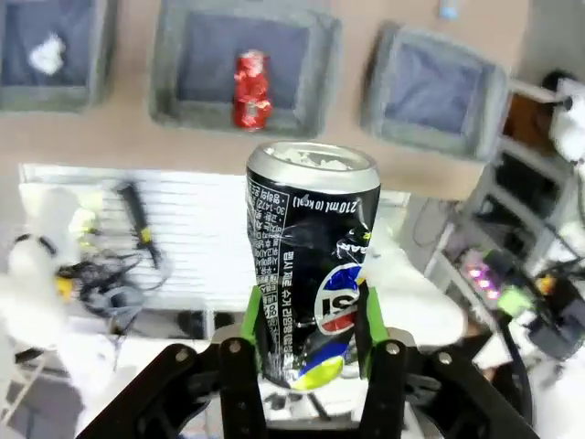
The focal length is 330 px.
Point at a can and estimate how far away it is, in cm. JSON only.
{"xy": [312, 192], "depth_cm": 10.4}
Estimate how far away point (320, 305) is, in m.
0.12
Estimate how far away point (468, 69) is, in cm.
58.2
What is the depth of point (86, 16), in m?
0.39
